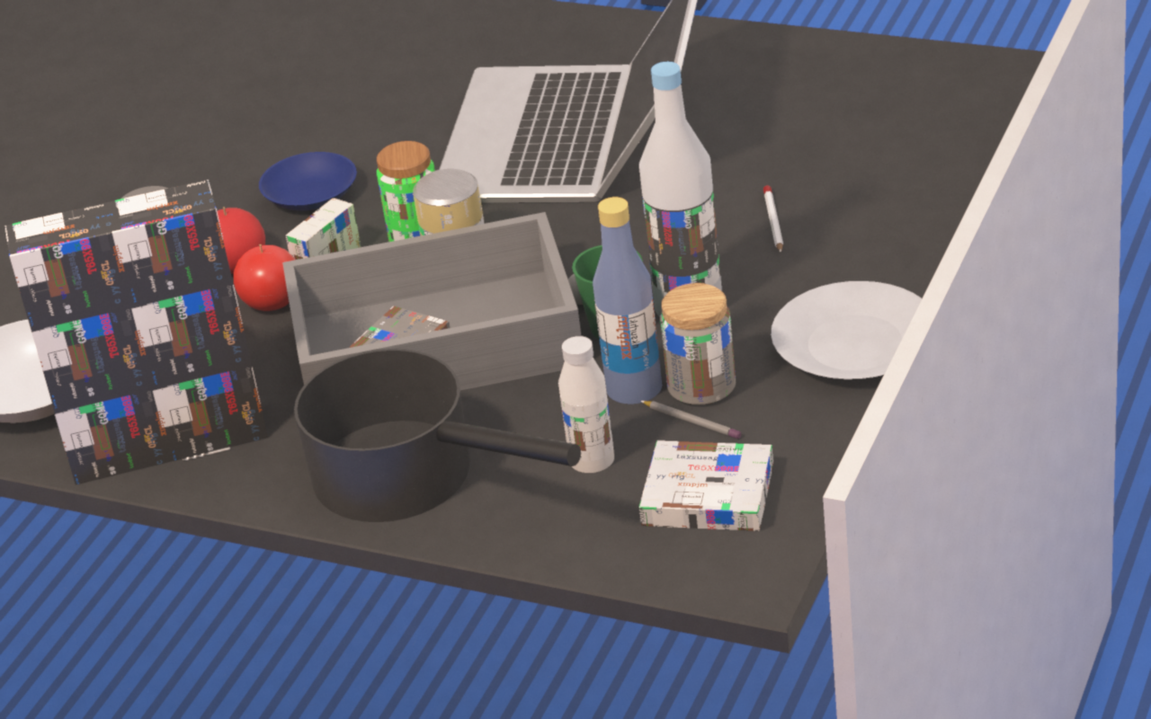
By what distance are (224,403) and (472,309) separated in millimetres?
331

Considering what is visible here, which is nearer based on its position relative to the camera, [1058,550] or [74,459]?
[74,459]

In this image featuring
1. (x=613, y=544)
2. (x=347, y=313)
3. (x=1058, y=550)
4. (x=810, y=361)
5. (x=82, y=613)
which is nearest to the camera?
(x=613, y=544)

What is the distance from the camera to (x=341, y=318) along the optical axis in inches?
112.75

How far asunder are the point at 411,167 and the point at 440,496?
1.551 ft

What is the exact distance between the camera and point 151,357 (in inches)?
102.70

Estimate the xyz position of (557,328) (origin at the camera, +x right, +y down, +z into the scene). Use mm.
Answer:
(-20, -33, 2712)

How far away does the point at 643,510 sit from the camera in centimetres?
250.7

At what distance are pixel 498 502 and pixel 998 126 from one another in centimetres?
86.6

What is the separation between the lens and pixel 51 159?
3.23 metres

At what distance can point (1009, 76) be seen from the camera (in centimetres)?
313.9

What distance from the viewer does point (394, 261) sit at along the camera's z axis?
9.354ft

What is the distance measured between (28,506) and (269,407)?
61.13 inches

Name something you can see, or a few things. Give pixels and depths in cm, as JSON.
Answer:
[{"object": "bowl", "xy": [307, 180], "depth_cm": 311.0}, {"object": "plate", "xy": [844, 328], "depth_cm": 274.5}]

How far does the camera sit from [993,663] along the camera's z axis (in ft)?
9.69

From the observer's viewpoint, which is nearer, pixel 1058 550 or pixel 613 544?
pixel 613 544

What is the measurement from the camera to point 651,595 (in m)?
2.44

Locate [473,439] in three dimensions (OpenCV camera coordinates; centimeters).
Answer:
(-10.1, 7.9, 250.3)
